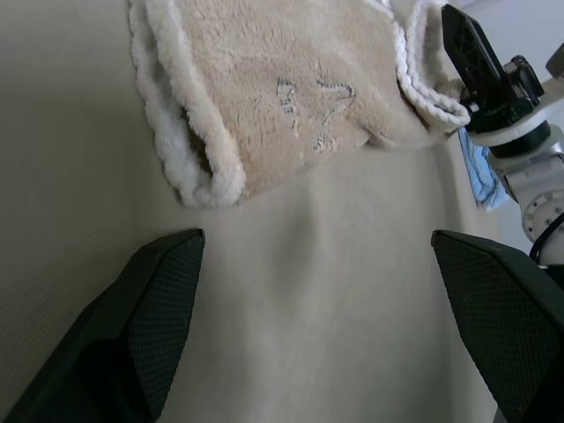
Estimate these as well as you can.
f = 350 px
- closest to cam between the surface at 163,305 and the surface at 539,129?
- the surface at 163,305
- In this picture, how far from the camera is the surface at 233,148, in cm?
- 9.3 cm
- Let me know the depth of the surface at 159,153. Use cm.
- 9.3 cm
